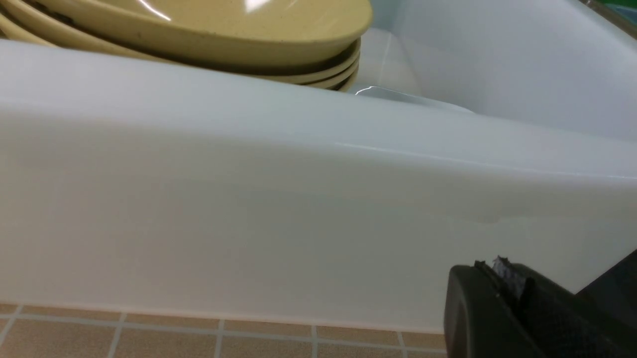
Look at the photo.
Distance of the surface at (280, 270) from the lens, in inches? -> 8.0 in
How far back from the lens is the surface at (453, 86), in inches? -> 16.4 in
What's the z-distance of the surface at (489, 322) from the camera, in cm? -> 9.0 cm
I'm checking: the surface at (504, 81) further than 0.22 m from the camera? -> yes
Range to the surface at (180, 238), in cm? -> 18.3 cm
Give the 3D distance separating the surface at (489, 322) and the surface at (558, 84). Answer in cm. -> 24.0 cm
